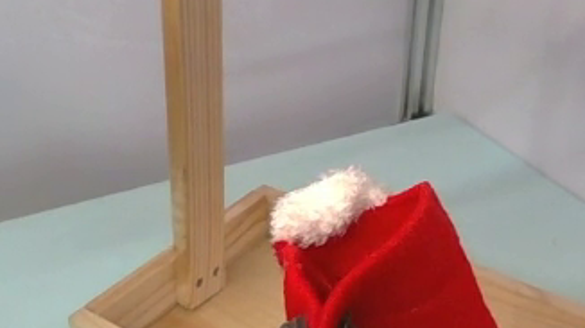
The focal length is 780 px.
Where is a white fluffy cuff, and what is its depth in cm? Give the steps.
Location: (314, 212)
Edge pixels: (271, 235), (373, 182)
Span in the image = sqrt((373 - 271)^2 + (235 - 182)^2) = 115 px
Real span ≈ 2.5 cm
Distance from the camera = focal length * real span / span in the image = 780 * 2.5 / 115 = 17.0 cm
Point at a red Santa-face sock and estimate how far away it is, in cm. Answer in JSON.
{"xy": [377, 271], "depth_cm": 14.4}
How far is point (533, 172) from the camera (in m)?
0.86
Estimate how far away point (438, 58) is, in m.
0.97
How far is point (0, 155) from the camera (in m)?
0.80
